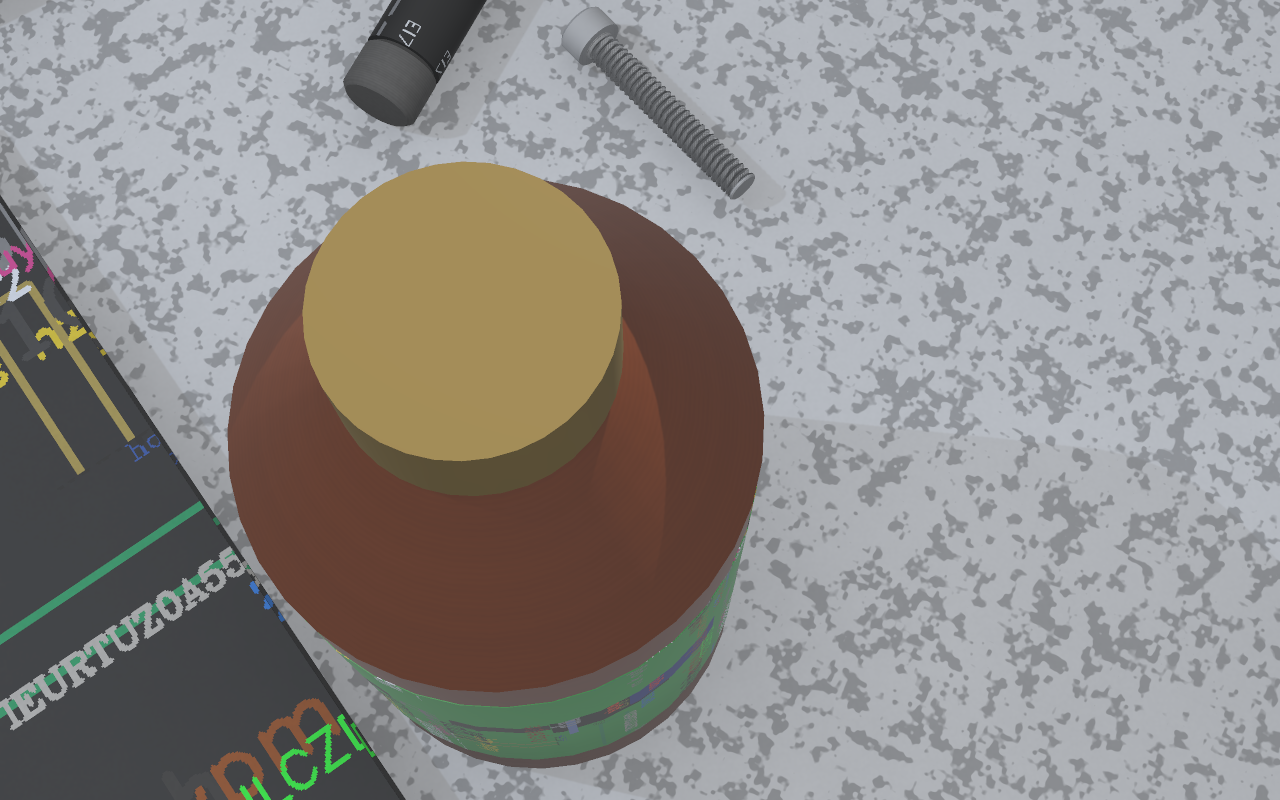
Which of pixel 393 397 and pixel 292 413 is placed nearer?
pixel 393 397

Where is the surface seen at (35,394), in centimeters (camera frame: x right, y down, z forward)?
(-9.7, -0.1, 28.0)

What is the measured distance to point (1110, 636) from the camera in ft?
0.918

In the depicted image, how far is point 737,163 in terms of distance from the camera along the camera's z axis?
0.299 meters

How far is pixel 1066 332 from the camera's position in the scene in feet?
0.968

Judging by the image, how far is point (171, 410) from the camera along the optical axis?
29.2cm

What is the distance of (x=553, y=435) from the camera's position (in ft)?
0.531

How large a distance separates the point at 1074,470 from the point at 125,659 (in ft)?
0.507

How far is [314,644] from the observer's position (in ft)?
0.918

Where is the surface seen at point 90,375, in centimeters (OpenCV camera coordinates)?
(-8.8, -0.4, 28.1)

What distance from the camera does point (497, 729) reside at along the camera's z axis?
225 mm

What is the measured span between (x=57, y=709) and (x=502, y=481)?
0.423 ft

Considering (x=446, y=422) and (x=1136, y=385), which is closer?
(x=446, y=422)

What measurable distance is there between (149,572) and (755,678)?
0.096 metres

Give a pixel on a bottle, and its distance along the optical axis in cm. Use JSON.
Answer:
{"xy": [503, 459], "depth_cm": 16.1}

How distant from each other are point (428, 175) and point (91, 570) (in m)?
0.131

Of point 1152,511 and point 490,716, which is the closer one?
point 490,716

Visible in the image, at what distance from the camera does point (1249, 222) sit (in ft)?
0.987
